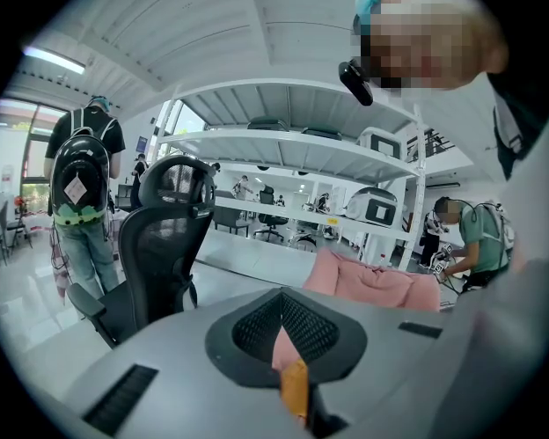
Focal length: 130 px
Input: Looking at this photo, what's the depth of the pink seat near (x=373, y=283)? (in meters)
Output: 0.477
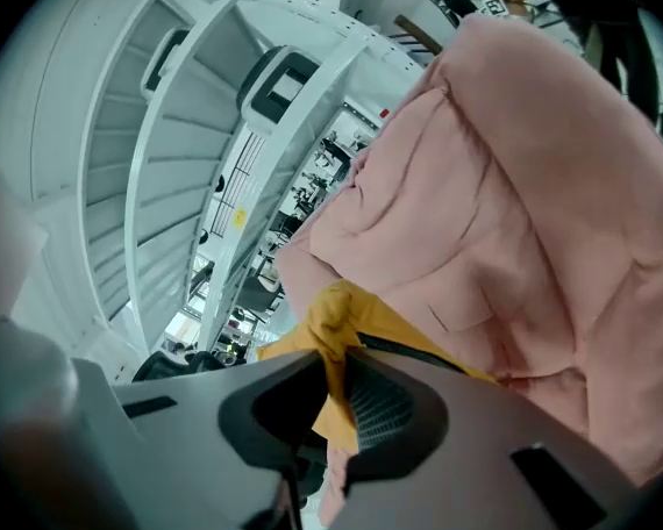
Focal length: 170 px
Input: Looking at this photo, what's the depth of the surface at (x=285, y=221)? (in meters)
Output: 2.485
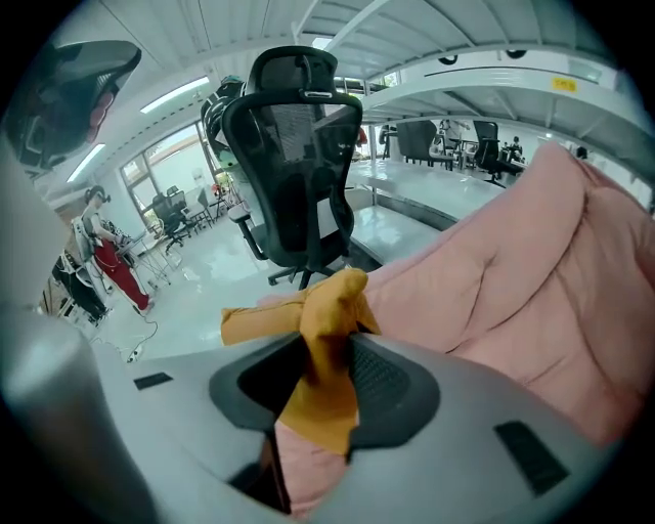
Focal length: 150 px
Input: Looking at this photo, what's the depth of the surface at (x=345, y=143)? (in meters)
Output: 0.519
